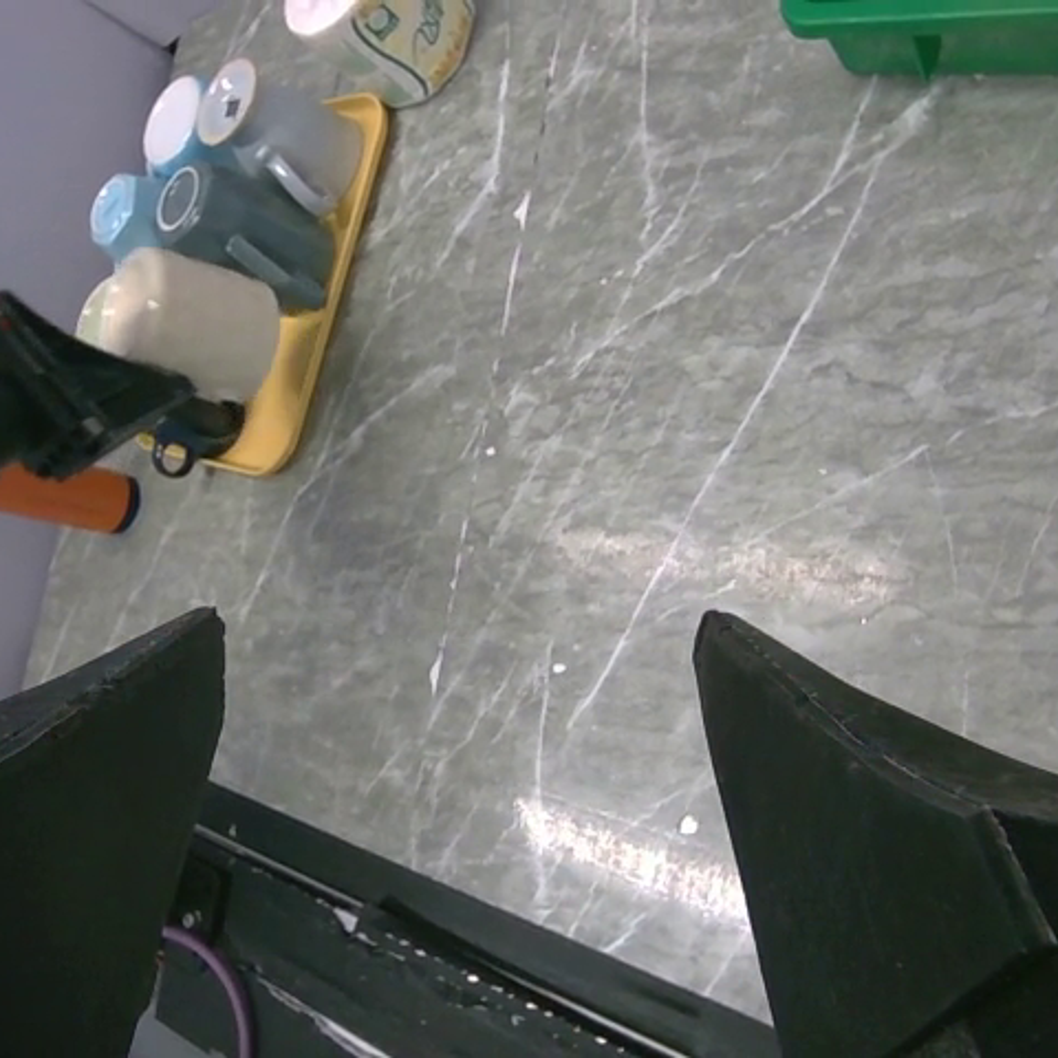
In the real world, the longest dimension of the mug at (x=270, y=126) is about 120 mm.
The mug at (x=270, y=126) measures 72 mm across.
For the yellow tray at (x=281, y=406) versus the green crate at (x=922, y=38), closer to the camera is the green crate.
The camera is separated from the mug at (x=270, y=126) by 618 mm.
